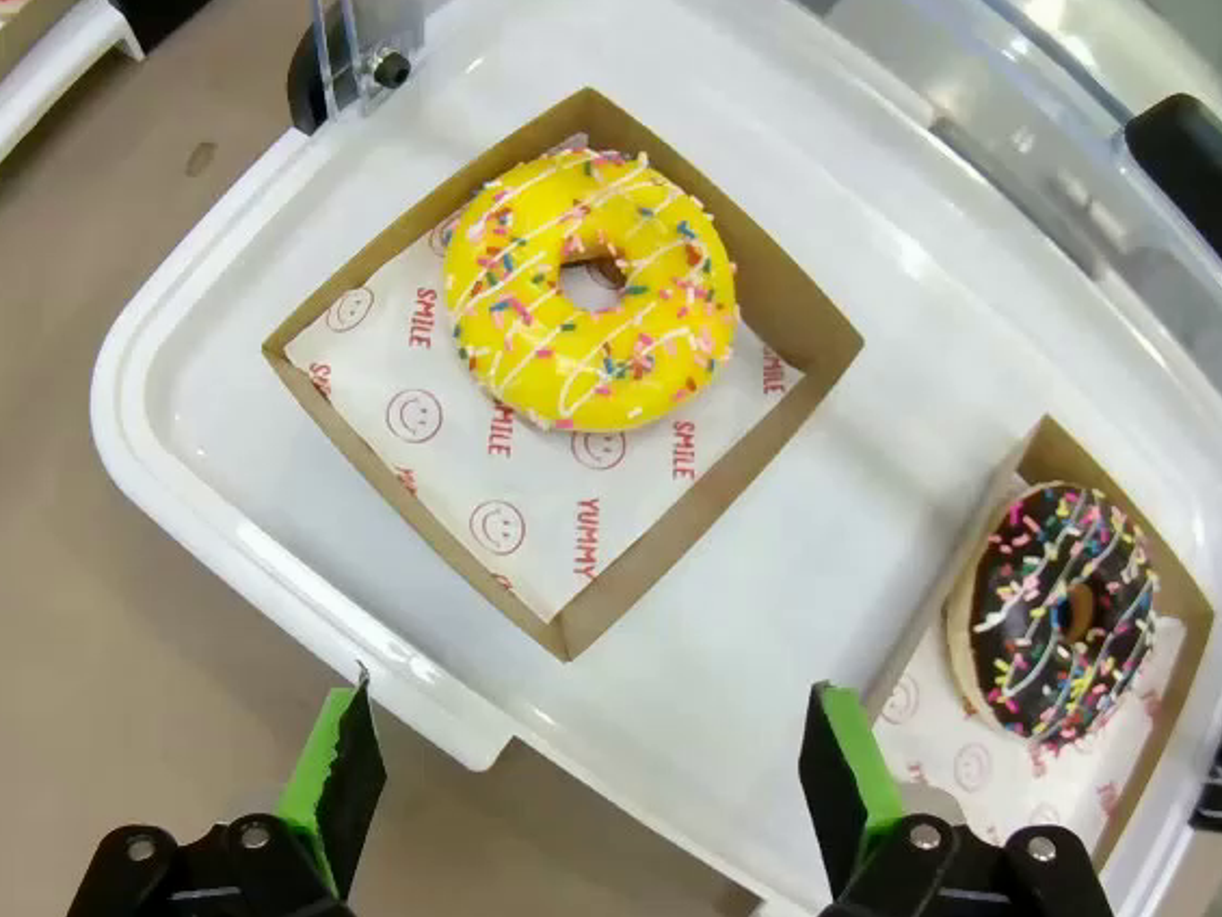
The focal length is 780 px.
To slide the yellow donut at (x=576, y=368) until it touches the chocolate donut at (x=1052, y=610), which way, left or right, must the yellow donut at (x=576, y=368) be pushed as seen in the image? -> Right.
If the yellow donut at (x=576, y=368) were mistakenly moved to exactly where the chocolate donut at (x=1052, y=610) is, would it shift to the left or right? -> Right.
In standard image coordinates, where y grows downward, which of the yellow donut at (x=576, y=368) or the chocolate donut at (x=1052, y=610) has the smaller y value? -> The yellow donut.
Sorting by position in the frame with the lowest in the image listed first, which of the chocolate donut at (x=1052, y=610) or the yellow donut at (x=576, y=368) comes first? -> The chocolate donut.
